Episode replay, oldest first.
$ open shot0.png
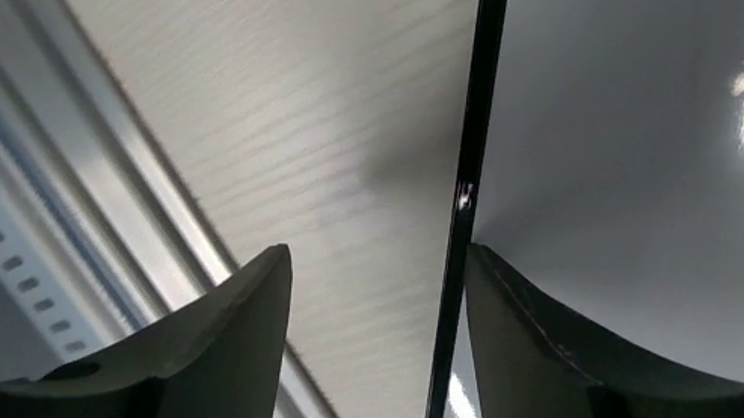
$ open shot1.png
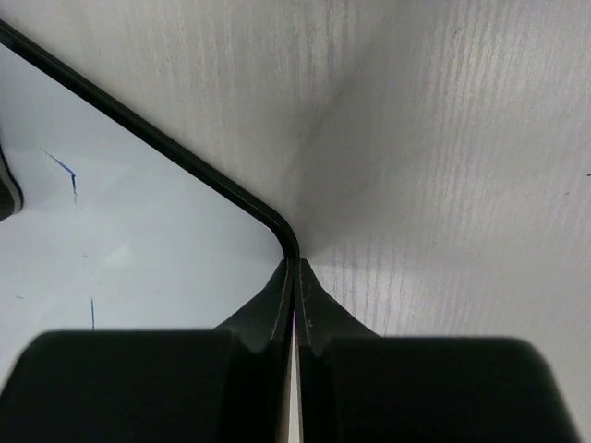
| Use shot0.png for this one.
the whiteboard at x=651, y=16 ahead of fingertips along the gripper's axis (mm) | 19 |
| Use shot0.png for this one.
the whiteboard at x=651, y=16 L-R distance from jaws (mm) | 55 to the right |
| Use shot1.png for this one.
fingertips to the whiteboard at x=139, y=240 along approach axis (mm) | 21 |
